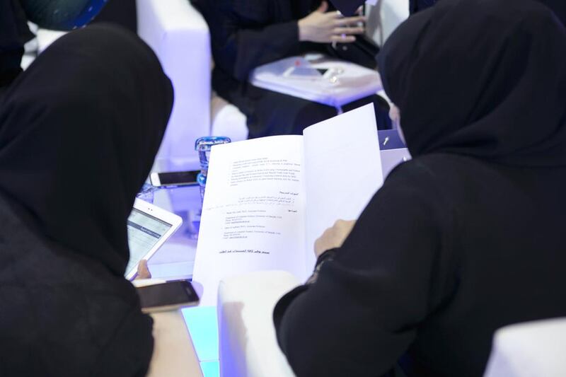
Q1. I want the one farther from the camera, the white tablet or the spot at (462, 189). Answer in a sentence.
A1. Of the white tablet and the spot at (462, 189), the more remote from the camera is the white tablet.

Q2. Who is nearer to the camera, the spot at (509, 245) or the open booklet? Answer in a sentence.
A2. For the spot at (509, 245) versus the open booklet, closer to the camera is the spot at (509, 245).

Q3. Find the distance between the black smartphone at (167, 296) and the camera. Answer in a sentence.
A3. From the lens, the black smartphone at (167, 296) is about 165 cm away.

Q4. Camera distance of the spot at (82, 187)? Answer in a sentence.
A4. From where the picture was taken, the spot at (82, 187) is about 145 cm away.

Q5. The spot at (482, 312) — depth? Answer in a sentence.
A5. Looking through the camera, the spot at (482, 312) is about 143 cm away.

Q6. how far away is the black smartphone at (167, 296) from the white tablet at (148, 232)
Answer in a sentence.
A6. The direct distance between the white tablet at (148, 232) and the black smartphone at (167, 296) works out to 26 cm.

